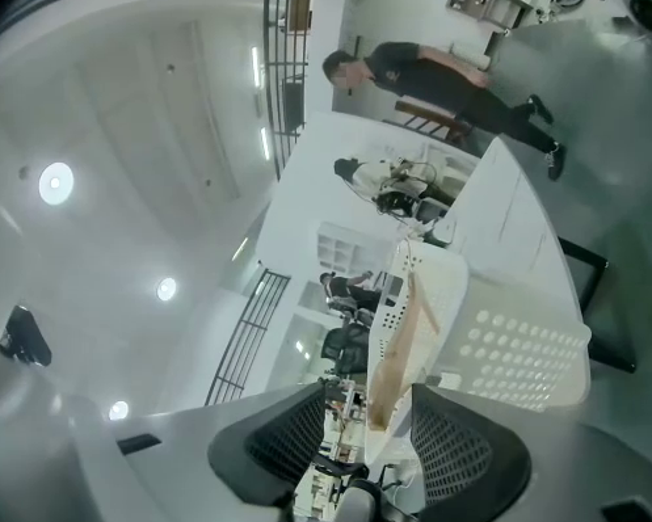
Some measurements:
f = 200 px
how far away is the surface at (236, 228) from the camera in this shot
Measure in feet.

19.9

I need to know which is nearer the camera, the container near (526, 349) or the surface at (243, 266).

container near (526, 349)

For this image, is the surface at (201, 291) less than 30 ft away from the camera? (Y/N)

Y

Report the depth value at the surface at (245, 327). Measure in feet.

14.8

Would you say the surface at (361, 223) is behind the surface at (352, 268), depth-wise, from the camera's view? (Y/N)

N

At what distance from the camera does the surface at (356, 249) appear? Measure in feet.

10.5

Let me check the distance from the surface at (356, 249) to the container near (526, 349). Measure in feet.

10.3

